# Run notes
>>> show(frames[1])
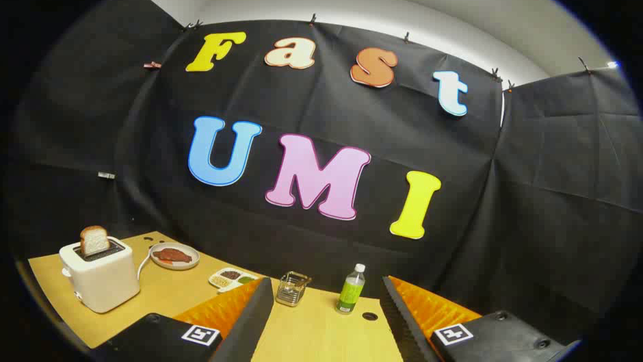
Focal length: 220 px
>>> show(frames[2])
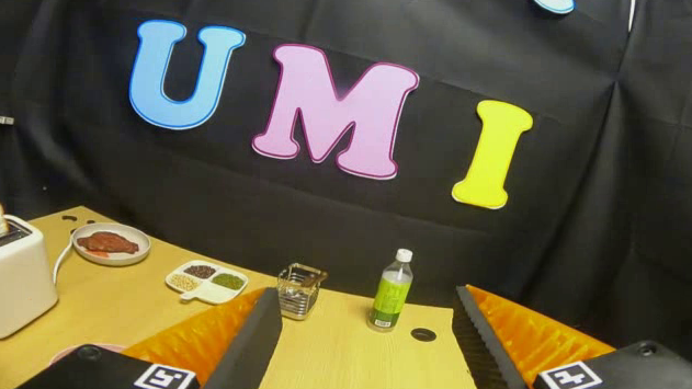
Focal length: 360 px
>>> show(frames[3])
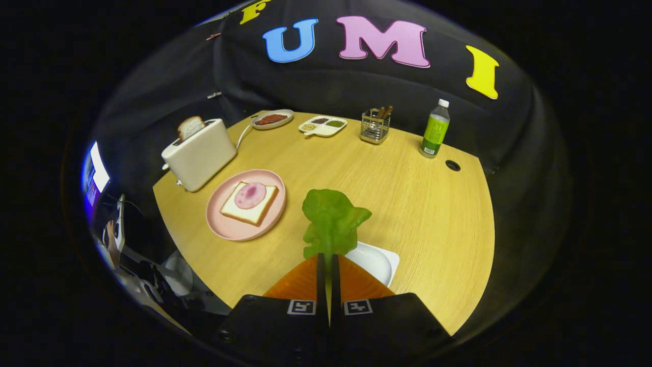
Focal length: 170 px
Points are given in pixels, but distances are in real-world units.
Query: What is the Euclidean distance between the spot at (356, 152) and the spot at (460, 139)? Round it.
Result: 49 centimetres.
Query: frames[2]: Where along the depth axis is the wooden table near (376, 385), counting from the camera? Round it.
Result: 50 centimetres.
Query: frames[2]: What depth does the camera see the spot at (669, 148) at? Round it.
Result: 65 centimetres.
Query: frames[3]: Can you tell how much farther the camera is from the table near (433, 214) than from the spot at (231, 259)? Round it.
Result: 5 centimetres.
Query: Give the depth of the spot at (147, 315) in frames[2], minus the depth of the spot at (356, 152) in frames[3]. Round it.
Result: 8 centimetres.
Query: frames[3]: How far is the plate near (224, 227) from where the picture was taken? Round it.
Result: 28 centimetres.
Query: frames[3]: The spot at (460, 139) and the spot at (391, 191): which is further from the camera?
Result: The spot at (460, 139).
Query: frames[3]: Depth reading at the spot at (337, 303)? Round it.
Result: 7 centimetres.
